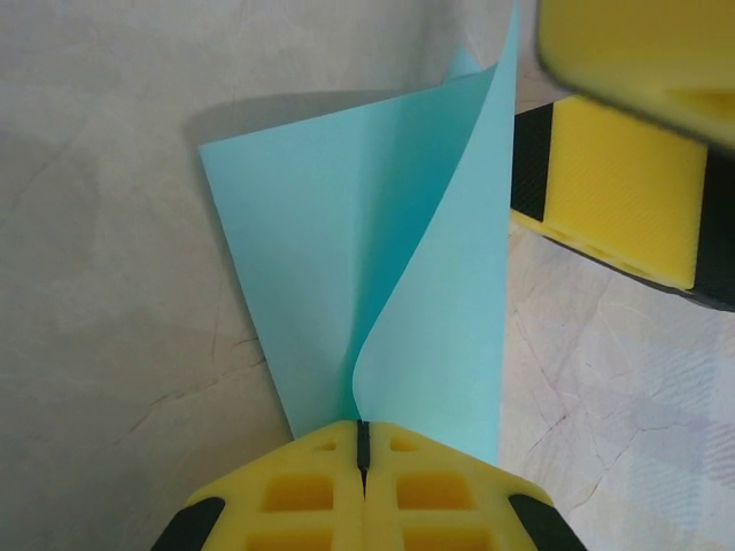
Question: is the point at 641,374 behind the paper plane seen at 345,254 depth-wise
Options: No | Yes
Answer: Yes

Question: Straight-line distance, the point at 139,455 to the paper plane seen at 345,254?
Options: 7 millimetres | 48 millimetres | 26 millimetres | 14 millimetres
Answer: 48 millimetres

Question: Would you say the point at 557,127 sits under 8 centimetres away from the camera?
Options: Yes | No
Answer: No

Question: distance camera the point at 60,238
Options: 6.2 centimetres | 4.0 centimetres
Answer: 6.2 centimetres

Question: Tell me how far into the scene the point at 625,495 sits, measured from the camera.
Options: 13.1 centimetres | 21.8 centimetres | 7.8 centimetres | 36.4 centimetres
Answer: 21.8 centimetres

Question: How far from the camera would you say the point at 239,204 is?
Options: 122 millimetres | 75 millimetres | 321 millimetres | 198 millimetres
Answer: 75 millimetres

